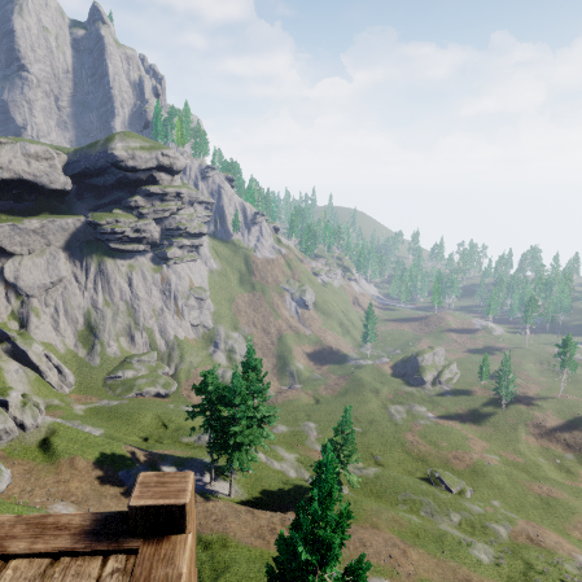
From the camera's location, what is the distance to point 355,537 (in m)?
37.5

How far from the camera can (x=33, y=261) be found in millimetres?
68990

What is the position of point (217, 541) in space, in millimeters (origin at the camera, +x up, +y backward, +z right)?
(-20562, -34405, -6194)

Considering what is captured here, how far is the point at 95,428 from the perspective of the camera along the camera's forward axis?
170 ft

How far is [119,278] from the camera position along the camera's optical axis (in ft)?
255

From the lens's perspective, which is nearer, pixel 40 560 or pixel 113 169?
pixel 40 560

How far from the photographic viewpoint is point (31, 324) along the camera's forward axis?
65940mm

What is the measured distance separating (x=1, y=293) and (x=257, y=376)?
163ft

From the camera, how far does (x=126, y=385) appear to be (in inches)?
2633

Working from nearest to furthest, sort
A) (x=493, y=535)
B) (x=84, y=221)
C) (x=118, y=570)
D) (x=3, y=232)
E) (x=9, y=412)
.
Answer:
1. (x=118, y=570)
2. (x=9, y=412)
3. (x=493, y=535)
4. (x=3, y=232)
5. (x=84, y=221)

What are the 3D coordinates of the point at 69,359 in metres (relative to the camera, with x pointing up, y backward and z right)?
(-11.45, -67.59, -37.15)

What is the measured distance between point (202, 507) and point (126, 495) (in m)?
6.94

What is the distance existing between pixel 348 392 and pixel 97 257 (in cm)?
5342

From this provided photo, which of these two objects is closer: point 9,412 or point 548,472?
point 9,412

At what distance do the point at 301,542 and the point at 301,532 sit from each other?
0.93ft

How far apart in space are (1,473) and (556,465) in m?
71.7

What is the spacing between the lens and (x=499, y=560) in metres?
38.1

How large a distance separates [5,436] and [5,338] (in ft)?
88.6

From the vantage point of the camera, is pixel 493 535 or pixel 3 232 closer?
pixel 493 535

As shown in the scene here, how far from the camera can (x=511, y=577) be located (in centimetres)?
3679

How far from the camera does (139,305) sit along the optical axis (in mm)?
78180

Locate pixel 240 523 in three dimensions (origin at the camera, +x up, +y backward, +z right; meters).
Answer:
(-20.29, -36.68, -4.55)

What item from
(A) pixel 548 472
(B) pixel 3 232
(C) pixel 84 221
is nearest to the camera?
(A) pixel 548 472
